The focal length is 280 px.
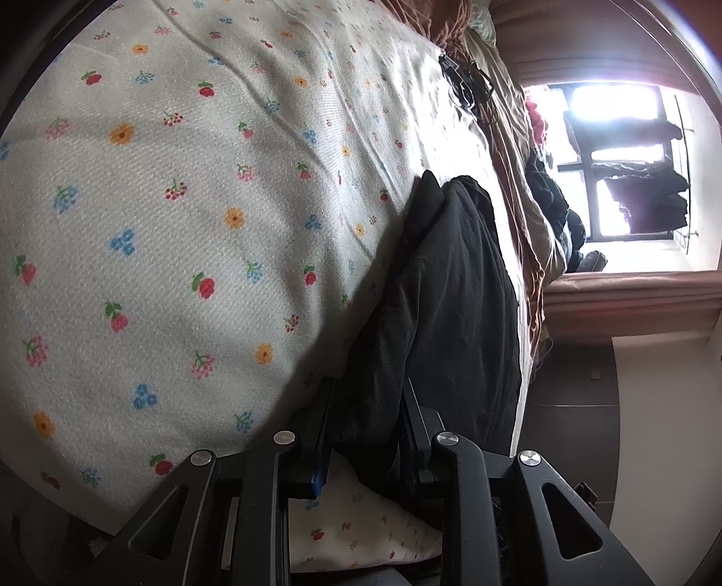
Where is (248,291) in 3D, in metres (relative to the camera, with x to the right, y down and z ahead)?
(-0.035, -0.007, 0.080)

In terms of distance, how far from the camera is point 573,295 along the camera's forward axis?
4.683 feet

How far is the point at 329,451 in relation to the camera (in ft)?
0.269

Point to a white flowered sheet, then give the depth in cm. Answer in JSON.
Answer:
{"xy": [181, 203], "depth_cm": 6.0}

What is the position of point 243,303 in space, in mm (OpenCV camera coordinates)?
(-36, -3, 78)

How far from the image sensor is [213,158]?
0.217ft

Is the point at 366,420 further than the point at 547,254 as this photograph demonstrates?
No

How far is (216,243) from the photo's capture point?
0.070 metres

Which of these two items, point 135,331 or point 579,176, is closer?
point 135,331

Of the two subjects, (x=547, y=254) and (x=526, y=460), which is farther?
(x=547, y=254)

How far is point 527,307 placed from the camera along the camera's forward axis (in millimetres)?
920

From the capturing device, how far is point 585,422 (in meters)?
1.282

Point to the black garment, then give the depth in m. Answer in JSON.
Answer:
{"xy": [451, 316], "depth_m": 0.163}

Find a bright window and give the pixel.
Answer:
[615, 102]

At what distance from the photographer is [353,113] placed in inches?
5.03

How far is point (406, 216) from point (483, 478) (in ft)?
0.504

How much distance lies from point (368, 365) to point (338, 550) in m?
0.101

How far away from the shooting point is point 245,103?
0.072 metres

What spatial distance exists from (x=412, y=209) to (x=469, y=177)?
166mm

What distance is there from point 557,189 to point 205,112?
149.4 centimetres
